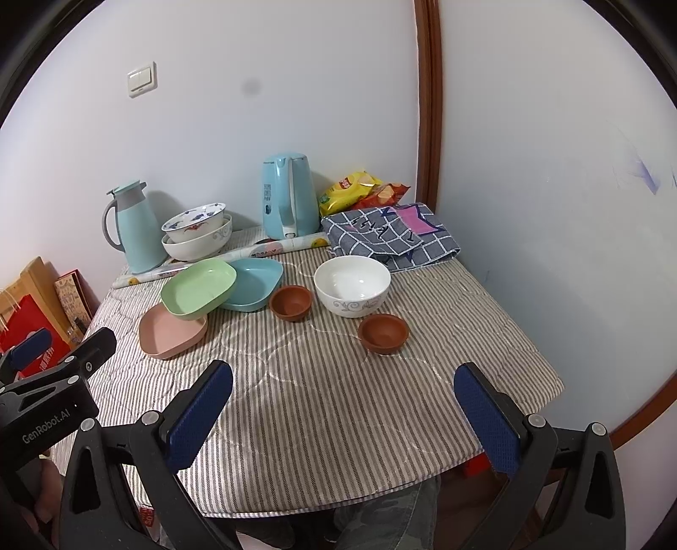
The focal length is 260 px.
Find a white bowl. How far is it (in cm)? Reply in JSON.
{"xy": [351, 285], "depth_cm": 45.5}
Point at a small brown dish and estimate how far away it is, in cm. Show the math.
Location: (381, 333)
Edge pixels: (358, 334), (408, 334)
Size in the image = 408 - 358 = 50 px
Actual size ≈ 7.3 cm
Distance from the camera = focal length × actual size / size in the image = 260 × 7.3 / 50 = 38.0 cm
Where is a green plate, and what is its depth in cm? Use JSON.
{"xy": [196, 291], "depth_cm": 43.8}
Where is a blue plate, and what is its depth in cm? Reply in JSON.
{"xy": [259, 276], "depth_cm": 51.1}
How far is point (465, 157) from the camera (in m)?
0.58
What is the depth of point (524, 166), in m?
0.40
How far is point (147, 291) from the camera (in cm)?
49.5
